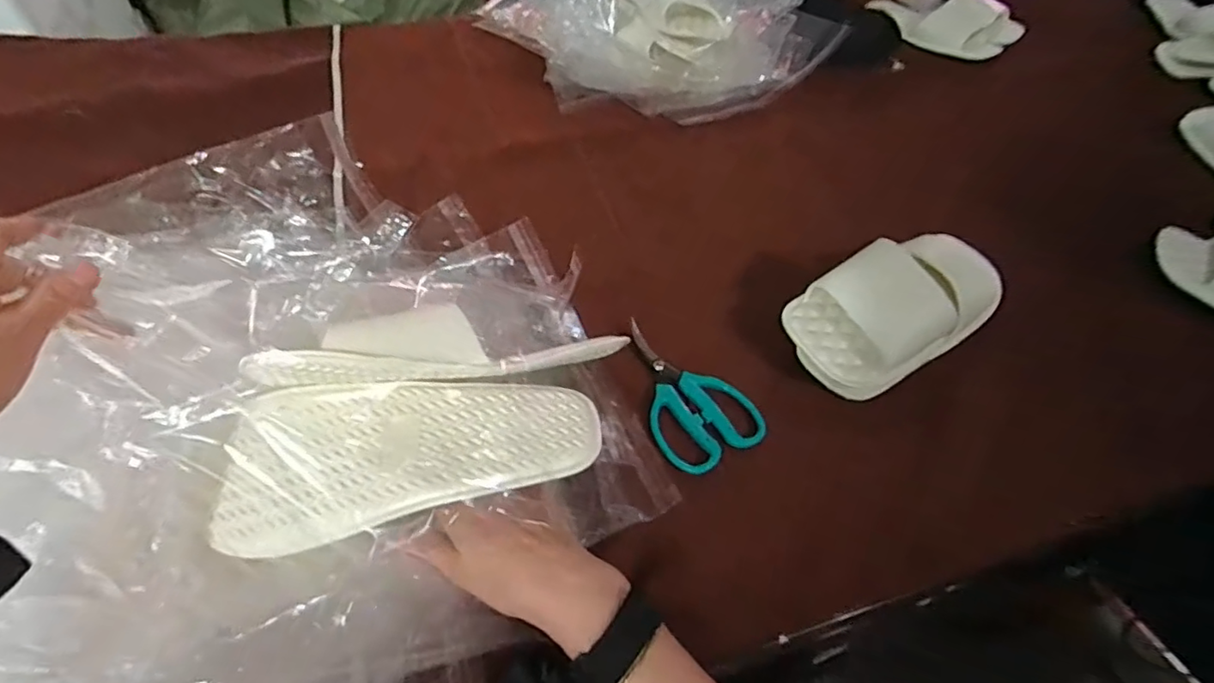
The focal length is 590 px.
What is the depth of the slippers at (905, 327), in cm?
53.6
